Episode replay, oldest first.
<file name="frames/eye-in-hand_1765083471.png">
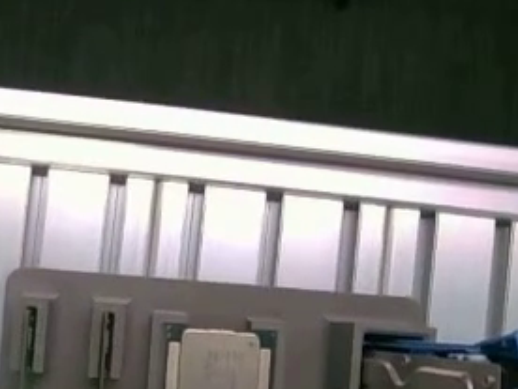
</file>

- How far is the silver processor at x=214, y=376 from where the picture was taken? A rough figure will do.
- The silver processor at x=214, y=376 sits about 35 centimetres away.
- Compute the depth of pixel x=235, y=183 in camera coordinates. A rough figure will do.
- It's roughly 38 centimetres from the lens.
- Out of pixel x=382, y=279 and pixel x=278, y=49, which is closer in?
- Pixel x=382, y=279 is nearer the lens.
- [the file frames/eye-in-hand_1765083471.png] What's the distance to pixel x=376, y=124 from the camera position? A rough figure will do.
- The depth is 132 centimetres.
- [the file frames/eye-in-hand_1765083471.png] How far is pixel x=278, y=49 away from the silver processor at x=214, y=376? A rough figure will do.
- Around 102 centimetres, point to point.
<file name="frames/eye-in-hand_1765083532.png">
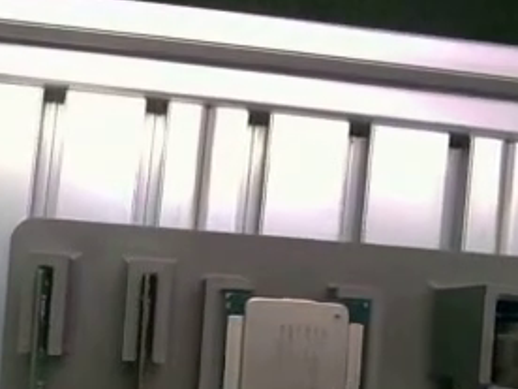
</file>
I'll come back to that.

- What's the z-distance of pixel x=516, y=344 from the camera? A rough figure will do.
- About 24 centimetres from the camera.
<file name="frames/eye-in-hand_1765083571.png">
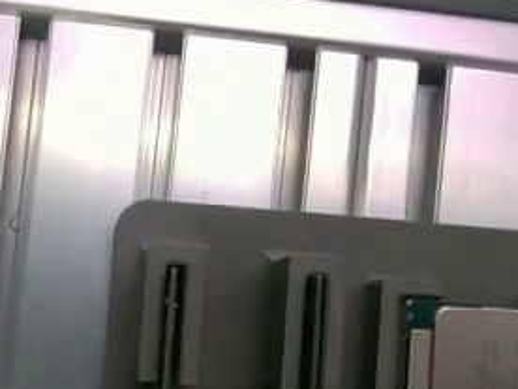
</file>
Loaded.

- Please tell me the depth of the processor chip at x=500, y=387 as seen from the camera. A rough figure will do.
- The processor chip at x=500, y=387 sits about 21 centimetres away.
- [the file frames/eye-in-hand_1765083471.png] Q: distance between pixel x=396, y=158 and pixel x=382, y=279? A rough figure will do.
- It comes to 6 centimetres.
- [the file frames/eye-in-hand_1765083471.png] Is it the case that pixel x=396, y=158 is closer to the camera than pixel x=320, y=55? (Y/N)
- Y
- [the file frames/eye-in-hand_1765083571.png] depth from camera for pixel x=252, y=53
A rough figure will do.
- 23 centimetres, roughly.
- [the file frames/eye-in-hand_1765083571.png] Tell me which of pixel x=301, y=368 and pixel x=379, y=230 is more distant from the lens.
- My answer is pixel x=379, y=230.
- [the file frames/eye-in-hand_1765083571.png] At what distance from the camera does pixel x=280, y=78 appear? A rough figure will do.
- Its depth is about 23 centimetres.
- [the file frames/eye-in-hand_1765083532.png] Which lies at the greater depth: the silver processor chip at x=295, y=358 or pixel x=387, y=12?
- Looks like pixel x=387, y=12.
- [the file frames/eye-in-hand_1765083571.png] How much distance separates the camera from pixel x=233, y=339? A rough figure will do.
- Maybe 21 centimetres.
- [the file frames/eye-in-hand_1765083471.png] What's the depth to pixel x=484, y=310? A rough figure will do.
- Roughly 40 centimetres from the viewpoint.
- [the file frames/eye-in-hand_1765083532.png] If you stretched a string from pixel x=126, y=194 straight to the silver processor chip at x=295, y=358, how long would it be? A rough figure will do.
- Roughly 9 centimetres in a straight line.
